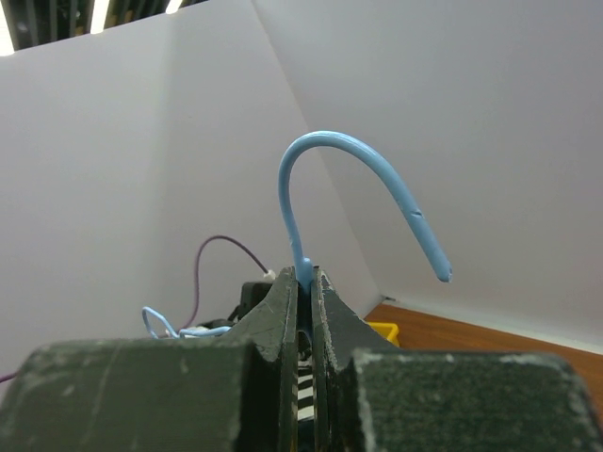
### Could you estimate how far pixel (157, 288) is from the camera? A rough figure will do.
80 centimetres

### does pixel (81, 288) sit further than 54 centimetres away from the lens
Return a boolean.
True

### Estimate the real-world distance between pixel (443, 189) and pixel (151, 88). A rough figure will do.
66 centimetres

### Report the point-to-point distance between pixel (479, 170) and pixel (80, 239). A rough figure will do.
78 centimetres

